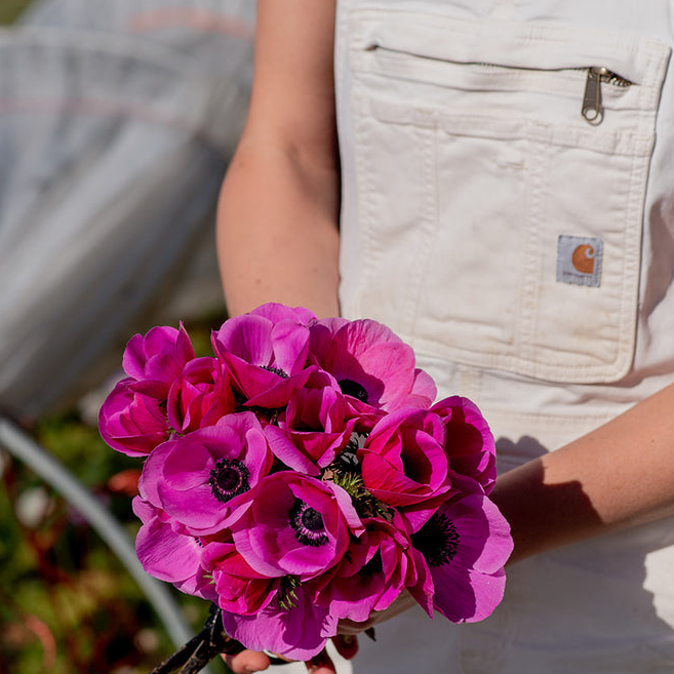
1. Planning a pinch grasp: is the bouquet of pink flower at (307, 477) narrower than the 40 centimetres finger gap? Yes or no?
Yes.
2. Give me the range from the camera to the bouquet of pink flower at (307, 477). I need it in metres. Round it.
0.90 metres.
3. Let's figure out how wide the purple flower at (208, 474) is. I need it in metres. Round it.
0.07 metres.
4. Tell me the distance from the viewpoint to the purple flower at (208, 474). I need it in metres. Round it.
0.93 metres.
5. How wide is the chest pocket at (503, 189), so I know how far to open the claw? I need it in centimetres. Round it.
18 centimetres.
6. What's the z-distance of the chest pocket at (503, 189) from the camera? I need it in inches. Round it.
41 inches.
